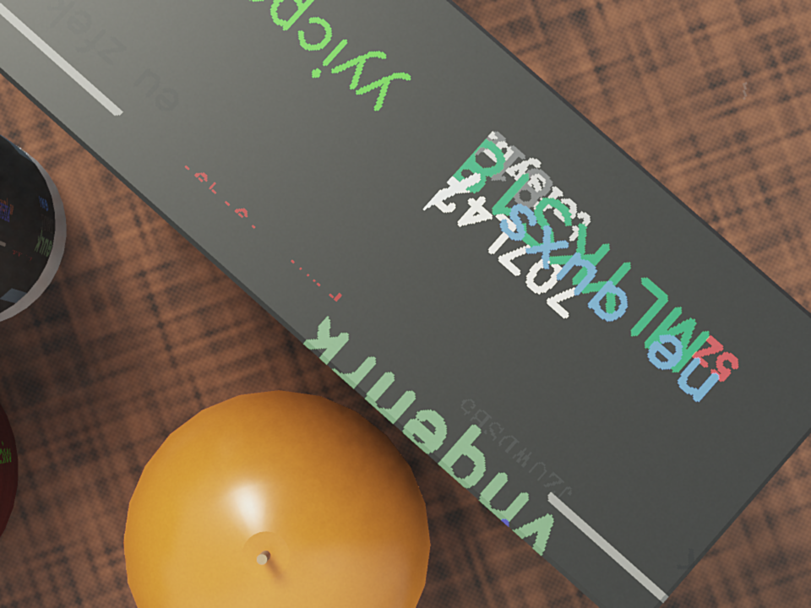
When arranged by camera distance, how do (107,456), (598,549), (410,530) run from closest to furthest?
1. (598,549)
2. (410,530)
3. (107,456)

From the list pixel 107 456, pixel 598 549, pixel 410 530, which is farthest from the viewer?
pixel 107 456

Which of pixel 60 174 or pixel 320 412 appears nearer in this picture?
pixel 320 412

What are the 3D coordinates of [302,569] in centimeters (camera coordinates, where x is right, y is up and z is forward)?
(-2.6, -6.6, 38.5)

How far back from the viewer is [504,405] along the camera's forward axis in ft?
0.815

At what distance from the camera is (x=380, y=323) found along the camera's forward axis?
24.9cm

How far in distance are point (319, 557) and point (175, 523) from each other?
3.8 centimetres

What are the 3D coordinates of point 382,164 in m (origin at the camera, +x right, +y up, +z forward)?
(-0.004, 0.023, 0.251)

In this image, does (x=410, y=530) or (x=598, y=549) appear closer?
(x=598, y=549)

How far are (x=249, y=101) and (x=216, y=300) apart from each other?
0.218 metres

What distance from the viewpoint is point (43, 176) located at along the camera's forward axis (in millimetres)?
452

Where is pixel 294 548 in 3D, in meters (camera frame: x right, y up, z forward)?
(-0.027, -0.060, 0.385)

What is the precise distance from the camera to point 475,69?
0.252 metres

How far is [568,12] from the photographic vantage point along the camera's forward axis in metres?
0.470

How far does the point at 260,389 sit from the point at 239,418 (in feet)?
0.198

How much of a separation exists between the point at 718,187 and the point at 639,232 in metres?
0.225

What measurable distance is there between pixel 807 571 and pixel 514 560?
8.6 cm

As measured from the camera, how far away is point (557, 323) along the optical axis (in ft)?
0.817

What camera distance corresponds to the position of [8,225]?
40.0 cm

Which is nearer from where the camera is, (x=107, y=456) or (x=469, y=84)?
(x=469, y=84)

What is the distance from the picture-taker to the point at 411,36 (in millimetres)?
252

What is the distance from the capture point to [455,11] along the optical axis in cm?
25.3
